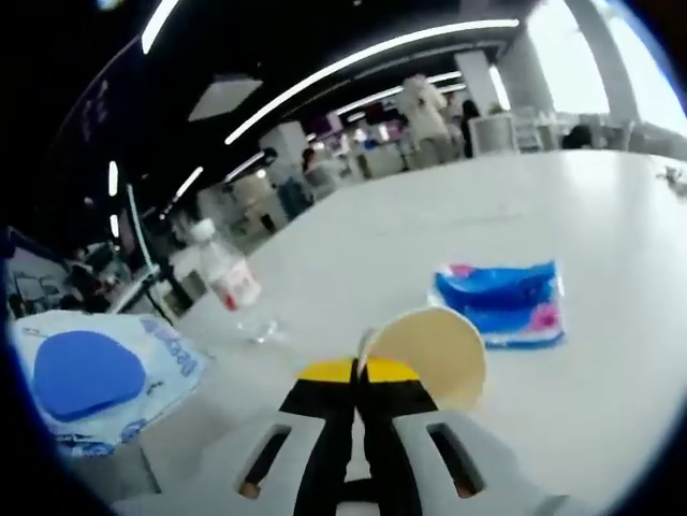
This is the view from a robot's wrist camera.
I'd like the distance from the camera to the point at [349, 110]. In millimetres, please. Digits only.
4180
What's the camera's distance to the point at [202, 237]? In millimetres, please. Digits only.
222
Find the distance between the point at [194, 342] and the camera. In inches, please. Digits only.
13.1
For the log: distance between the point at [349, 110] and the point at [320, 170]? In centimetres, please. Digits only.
249.3
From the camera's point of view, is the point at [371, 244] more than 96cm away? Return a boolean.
false
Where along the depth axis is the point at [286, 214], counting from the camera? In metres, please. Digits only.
3.671
